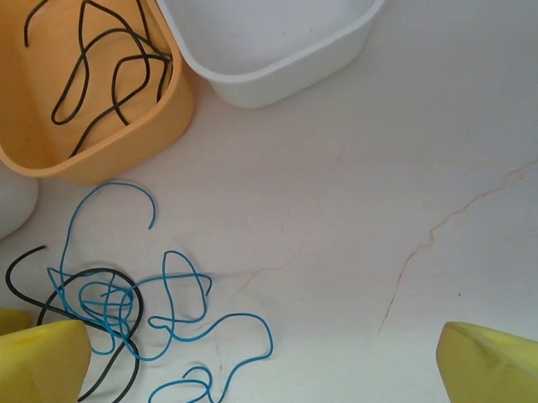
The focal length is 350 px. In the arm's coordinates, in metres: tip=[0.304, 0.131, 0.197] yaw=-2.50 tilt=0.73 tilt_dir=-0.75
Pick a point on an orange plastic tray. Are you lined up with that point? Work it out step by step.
Orange plastic tray: pixel (21, 81)
Going straight down, the gripper lands at: (301, 317)
Offset right in the picture: about -0.269 m
Offset up in the picture: about 0.222 m
Picture right, in the arm's axes = (cos(yaw), sin(yaw)) = (cos(-2.50), sin(-2.50)) = (-0.801, -0.598)
Picture up, in the arm's axes = (-sin(yaw), cos(yaw)) = (0.598, -0.801)
Move = offset right * picture right + offset up * picture up = -0.269 * (-0.801, -0.598) + 0.222 * (0.598, -0.801) = (0.348, -0.017) m
New position = tip + move = (0.304, 0.131) + (0.348, -0.017) = (0.652, 0.114) m
Length of the move = sqrt(0.348^2 + (-0.017)^2) = 0.348 m
Lined up (within 0.02 m)? 0.348 >= 0.02, so no
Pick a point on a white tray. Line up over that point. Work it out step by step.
White tray: pixel (259, 51)
Going straight down, the gripper lands at: (301, 317)
Offset right in the picture: about -0.032 m
Offset up in the picture: about 0.236 m
Picture right, in the arm's axes = (cos(yaw), sin(yaw)) = (cos(-2.50), sin(-2.50)) = (-0.801, -0.598)
Picture up, in the arm's axes = (-sin(yaw), cos(yaw)) = (0.598, -0.801)
Move = offset right * picture right + offset up * picture up = -0.032 * (-0.801, -0.598) + 0.236 * (0.598, -0.801) = (0.167, -0.170) m
New position = tip + move = (0.304, 0.131) + (0.167, -0.170) = (0.471, -0.039) m
Length of the move = sqrt(0.167^2 + (-0.170)^2) = 0.238 m
Lined up before moving (within 0.02 m)? 0.238 >= 0.02, so no
